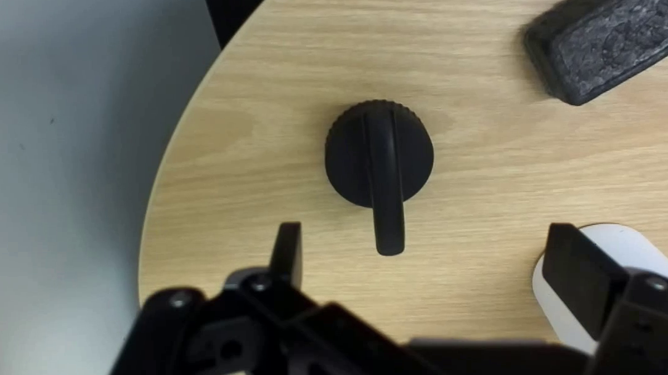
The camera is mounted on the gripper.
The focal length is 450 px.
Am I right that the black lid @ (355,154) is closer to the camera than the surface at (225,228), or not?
yes
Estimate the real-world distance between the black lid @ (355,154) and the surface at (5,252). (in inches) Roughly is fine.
I'd say 9 inches.
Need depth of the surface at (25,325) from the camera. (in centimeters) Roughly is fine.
Somewhere near 29 centimeters.
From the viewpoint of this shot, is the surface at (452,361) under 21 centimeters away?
yes
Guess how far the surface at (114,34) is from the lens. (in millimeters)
Depth: 465 millimeters.
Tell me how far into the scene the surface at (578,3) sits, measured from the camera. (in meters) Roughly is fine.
It's about 0.24 meters away.
